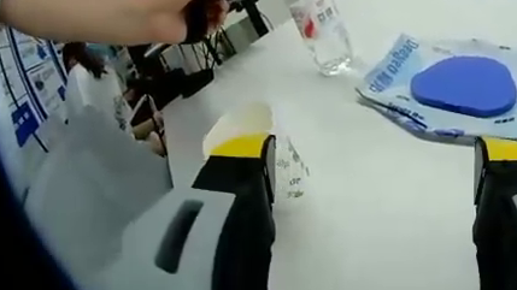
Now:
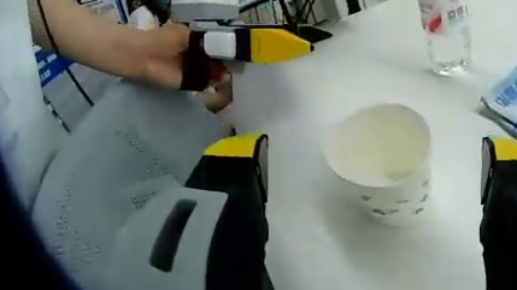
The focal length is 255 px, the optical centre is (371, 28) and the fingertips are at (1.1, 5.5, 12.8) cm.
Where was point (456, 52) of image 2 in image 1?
[335, 51]
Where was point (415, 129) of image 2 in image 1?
[266, 119]
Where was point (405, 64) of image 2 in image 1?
[299, 72]
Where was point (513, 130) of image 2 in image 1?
[387, 112]
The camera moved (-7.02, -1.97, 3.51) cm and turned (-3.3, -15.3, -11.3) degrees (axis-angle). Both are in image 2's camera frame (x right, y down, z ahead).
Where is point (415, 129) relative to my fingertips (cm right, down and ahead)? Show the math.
In image 1: (266, 119)
Lens distortion: too large to triangulate
Depth by eye ≈ 15.7 cm
Right of the camera ≈ 2.9 cm
Down from the camera ≈ 6.7 cm
From the fingertips = (right, down, depth) - fingertips = (2.9, 6.7, 15.7) - (1.1, 5.5, 12.8) = (1.8, 1.2, 2.9) cm
Between the fingers? no
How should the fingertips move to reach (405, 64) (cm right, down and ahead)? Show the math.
In image 1: (299, 72)
Lens distortion: too large to triangulate
Depth by eye ≈ 38.2 cm
Right of the camera = (x - centre x) × depth / focal length = (405 - 371) × 38.2 / 255 = 5.1 cm
Down from the camera = (y - centre y) × depth / focal length = (64 - 28) × 38.2 / 255 = 5.4 cm
From the fingertips = (right, down, depth) - fingertips = (5.1, 5.4, 38.2) - (1.1, 5.5, 12.8) = (4.0, -0.1, 25.4) cm
Between the fingers? no
